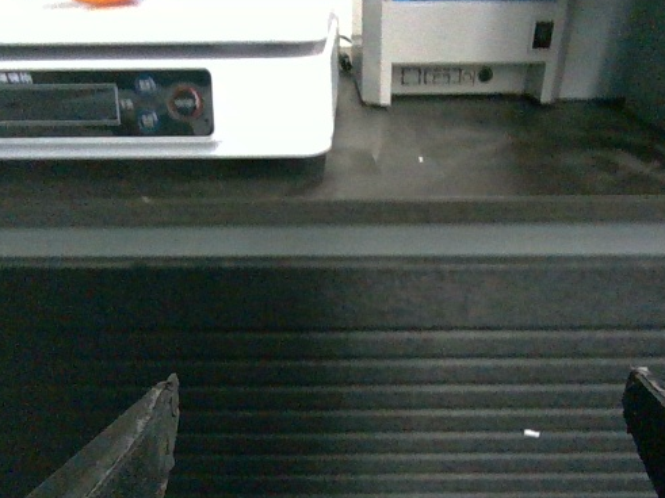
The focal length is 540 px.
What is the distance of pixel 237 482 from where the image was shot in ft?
1.289

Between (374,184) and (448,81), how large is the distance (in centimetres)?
21.9

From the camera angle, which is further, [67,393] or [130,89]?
[67,393]

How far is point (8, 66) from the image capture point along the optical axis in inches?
11.58

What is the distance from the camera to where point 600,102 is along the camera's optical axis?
49.2 centimetres

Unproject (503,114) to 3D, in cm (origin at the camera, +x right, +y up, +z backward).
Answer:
(14.4, 11.3, -46.3)

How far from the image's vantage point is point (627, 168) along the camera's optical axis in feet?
1.111

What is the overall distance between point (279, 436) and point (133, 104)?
23.1 cm

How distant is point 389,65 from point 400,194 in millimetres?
197

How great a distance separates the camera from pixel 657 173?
33.0cm

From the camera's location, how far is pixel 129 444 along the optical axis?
8.0 centimetres

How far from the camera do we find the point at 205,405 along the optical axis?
362mm

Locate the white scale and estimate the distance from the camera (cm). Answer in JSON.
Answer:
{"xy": [117, 85], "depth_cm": 29.5}

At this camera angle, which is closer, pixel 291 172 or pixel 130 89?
pixel 130 89

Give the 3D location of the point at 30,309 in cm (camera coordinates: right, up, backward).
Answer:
(-18.2, -3.7, -33.2)

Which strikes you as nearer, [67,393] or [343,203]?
[343,203]

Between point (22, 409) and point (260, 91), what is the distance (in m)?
0.261

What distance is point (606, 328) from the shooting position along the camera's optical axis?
0.337 m
